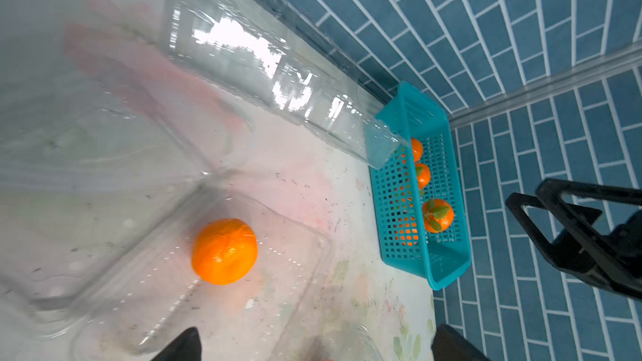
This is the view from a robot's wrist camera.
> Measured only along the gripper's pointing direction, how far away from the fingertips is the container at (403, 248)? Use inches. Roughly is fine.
Roughly 11in.
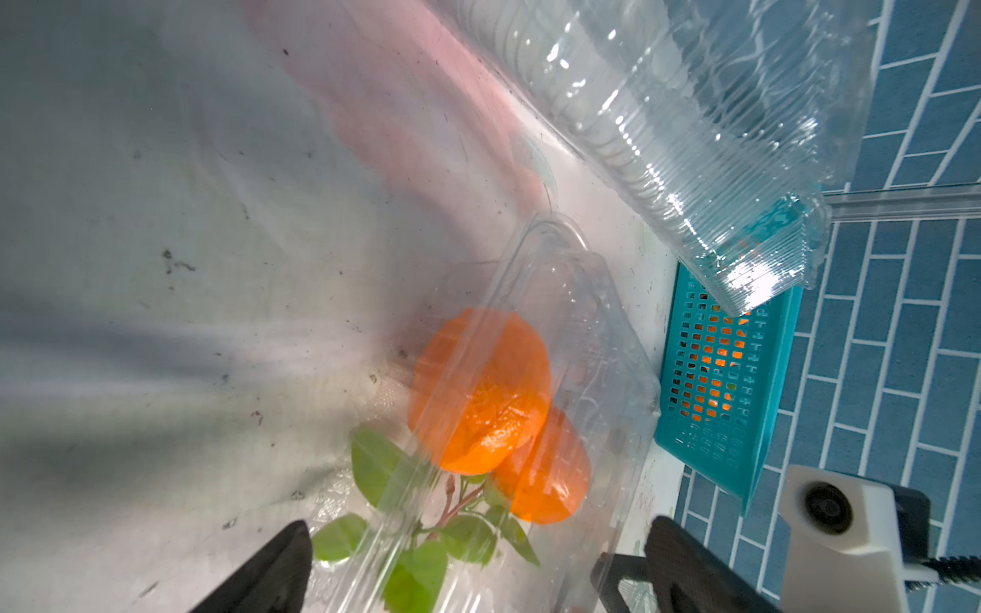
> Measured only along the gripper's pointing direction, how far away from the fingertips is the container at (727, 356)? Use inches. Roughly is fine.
Roughly 10in.
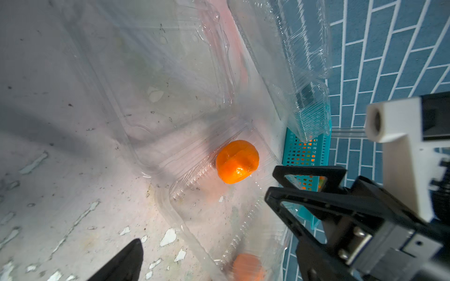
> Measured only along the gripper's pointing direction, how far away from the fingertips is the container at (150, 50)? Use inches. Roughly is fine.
Roughly 4in.
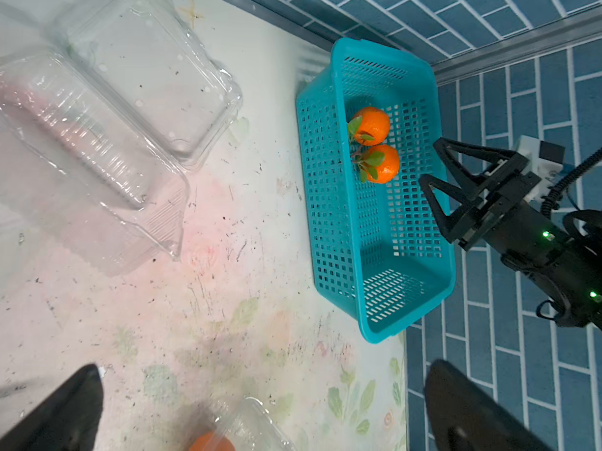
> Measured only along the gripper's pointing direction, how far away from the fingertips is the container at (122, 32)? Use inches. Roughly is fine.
Roughly 12in.
